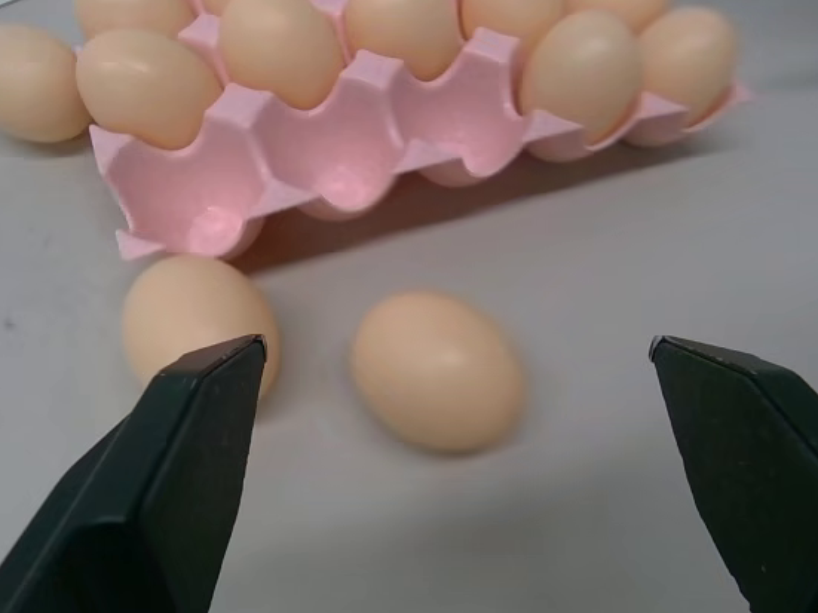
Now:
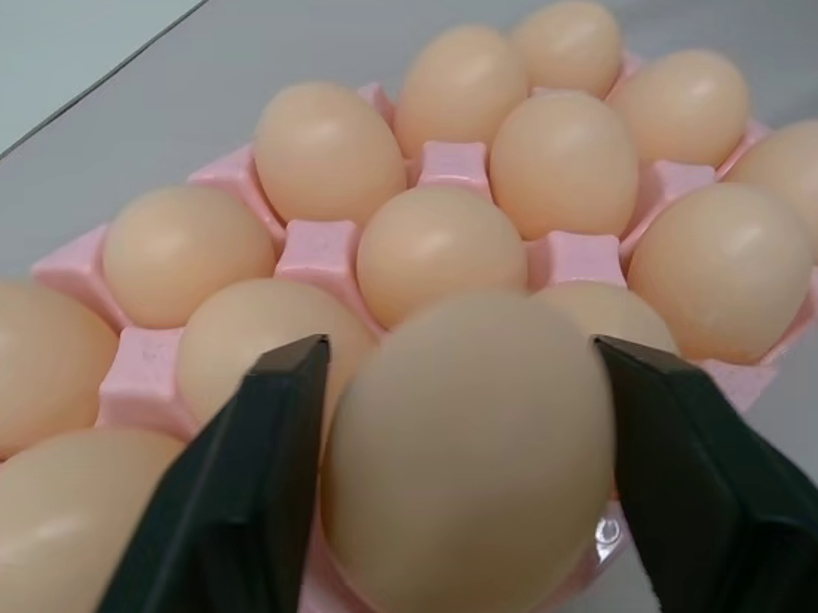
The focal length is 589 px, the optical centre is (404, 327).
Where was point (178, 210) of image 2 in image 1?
out of view
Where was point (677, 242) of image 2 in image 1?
[545, 38]
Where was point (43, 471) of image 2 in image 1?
[139, 37]
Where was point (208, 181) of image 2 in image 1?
out of view
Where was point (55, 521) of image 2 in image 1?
[137, 57]
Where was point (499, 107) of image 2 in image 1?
out of view
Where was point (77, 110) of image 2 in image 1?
out of view
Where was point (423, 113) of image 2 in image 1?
out of view
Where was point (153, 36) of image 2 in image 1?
out of view
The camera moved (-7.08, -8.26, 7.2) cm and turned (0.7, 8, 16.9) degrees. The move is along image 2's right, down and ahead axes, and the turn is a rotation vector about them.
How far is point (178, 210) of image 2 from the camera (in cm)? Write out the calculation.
Match in image 1: out of view, so can't triangulate
Depth by eye ≈ 12.9 cm
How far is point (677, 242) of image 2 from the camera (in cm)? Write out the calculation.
Match in image 1: (545, 38)
Lens distortion: small
With the camera's turn undone = (545, 38) rotated by (-0.7, -8, -16.9) degrees = (374, 35)
Parallax in x = 374 − 677 = -303 px
Pixels from centre = 374 − 404 = -30 px
Depth = (focal length × move right − pixels from centre × move ahead) / parallax = (589 × (-7.08) − (-30) × 7.2) / (-303) = (-4170.12 − (-216)) / (-303) = -3954.12 / (-303) = 13.0 cm
